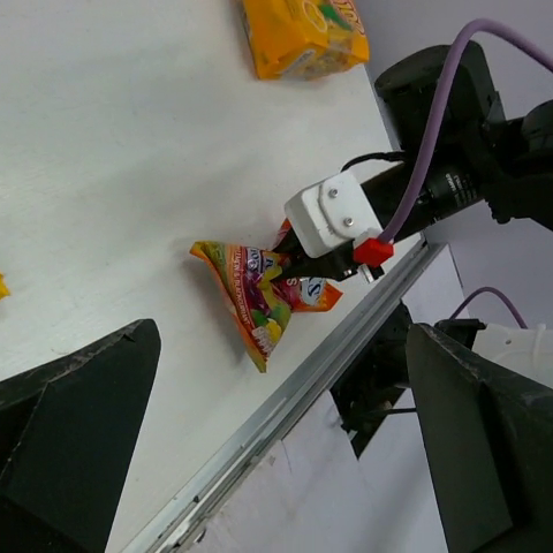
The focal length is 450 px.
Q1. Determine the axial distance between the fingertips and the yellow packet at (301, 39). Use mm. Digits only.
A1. 378

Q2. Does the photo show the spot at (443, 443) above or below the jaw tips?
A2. below

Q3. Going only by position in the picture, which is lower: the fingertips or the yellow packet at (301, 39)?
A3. the fingertips

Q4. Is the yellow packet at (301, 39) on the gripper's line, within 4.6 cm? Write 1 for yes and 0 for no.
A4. 0

